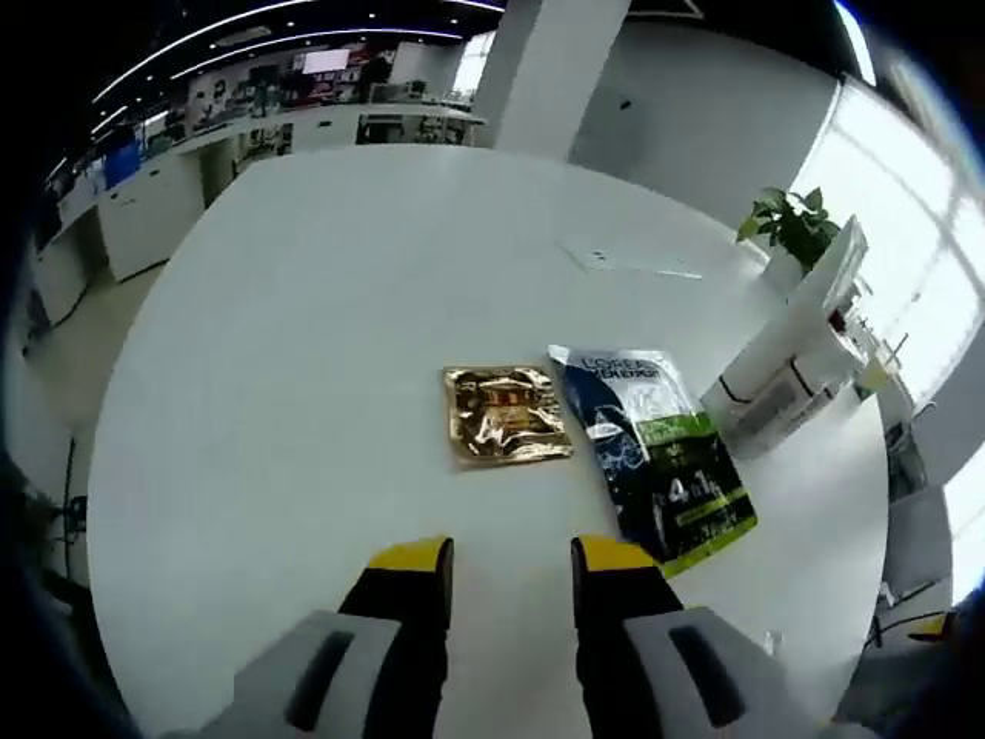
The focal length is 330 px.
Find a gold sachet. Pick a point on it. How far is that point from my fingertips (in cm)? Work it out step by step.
Where the fingertips would meet: at (501, 515), depth ≈ 12.4 cm
Gold sachet: at (504, 413), depth ≈ 16.7 cm
Forward = object depth - fingertip depth = 16.7 - 12.4 = 4.3 cm
Right of the fingertips ≈ 0.1 cm
Down from the fingertips ≈ -3.8 cm
Total distance = sqrt(forward^2 + right^2 + down^2) = sqrt(4.3^2 + 0.1^2 + (-3.8)^2) = 5.7 cm
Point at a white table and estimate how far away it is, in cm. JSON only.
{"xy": [293, 354], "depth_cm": 15.5}
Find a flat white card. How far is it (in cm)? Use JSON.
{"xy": [631, 259], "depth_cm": 36.6}
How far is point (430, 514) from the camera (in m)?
0.126
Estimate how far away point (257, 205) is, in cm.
26.1
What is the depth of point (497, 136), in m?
1.847
